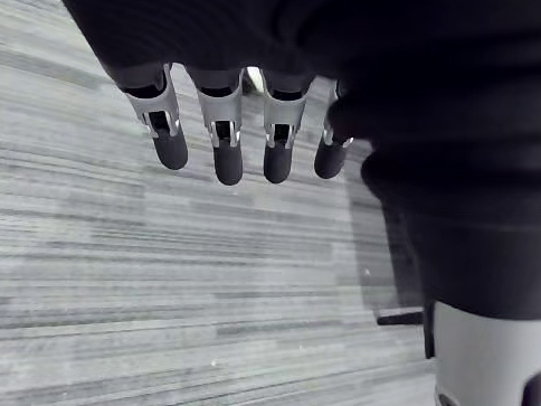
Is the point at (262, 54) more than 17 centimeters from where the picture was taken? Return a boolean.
false

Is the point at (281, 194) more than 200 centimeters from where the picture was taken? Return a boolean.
false

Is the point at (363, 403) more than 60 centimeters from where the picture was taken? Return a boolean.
true

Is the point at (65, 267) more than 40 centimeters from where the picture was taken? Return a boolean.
true

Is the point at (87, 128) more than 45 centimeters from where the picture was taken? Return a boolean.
true

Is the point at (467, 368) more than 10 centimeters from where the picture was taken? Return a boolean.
false

